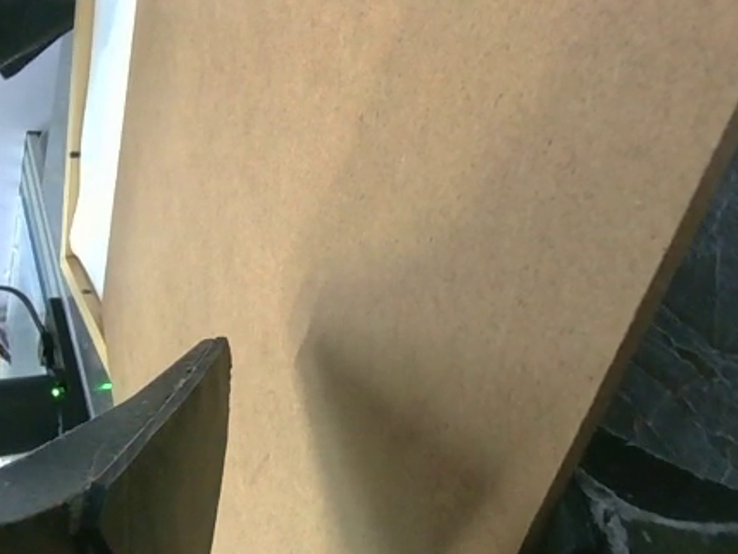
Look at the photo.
> Is the surface at [248, 408] or is the surface at [319, 14] the farther one from the camera?
A: the surface at [319, 14]
B: the surface at [248, 408]
B
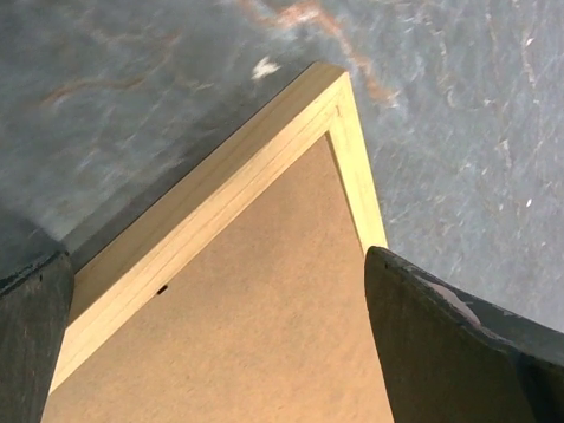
> Is the surface at [123, 21] or is the surface at [492, 388] the farther one from the camera?
A: the surface at [123, 21]
B: the surface at [492, 388]
A
